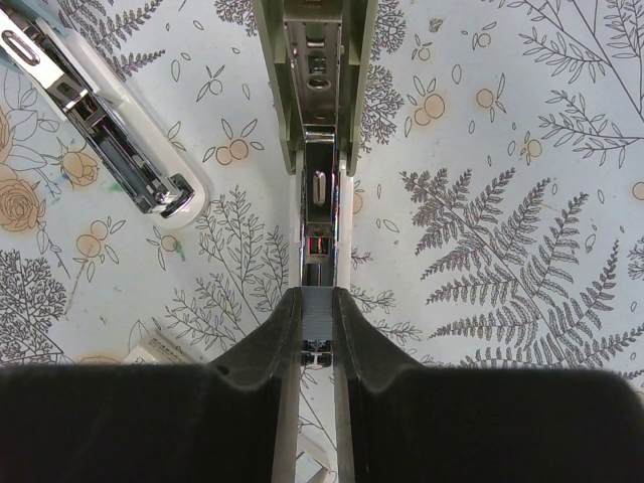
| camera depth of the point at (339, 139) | 14.6 centimeters. |
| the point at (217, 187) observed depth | 19.4 centimeters. |
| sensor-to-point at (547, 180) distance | 18.9 centimeters. |
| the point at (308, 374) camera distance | 20.3 centimeters. |
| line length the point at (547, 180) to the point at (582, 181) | 1.7 centimeters. |
